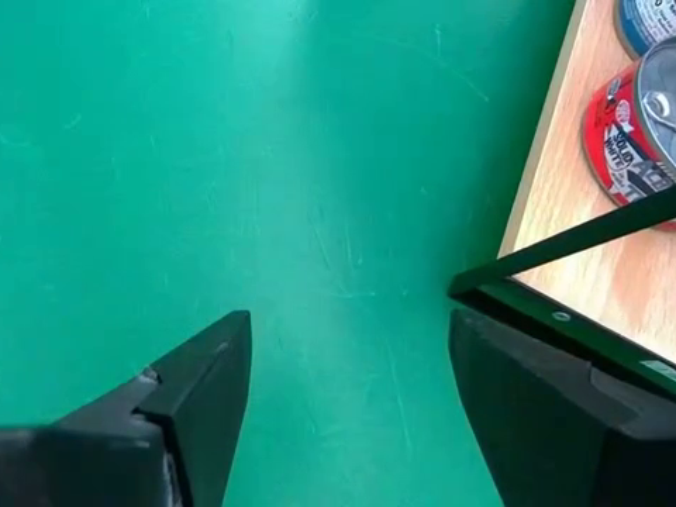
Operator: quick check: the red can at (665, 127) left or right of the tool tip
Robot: I'd say right.
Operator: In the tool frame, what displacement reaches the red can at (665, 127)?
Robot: You'd move 136 mm right, 39 mm up and 96 mm forward.
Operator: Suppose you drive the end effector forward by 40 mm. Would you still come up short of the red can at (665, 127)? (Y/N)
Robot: Y
